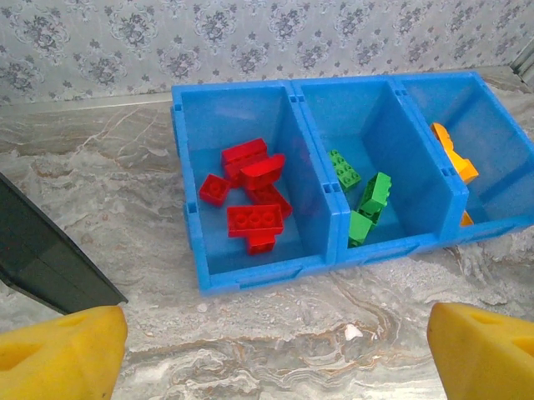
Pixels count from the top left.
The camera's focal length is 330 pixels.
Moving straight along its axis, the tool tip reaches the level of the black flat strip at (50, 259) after 12 centimetres.
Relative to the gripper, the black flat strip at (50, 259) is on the left.
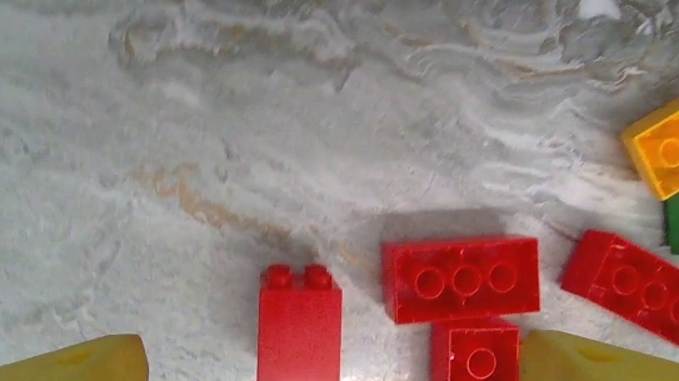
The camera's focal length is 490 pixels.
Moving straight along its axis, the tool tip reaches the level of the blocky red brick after 7 centimetres.
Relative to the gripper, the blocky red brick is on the left.
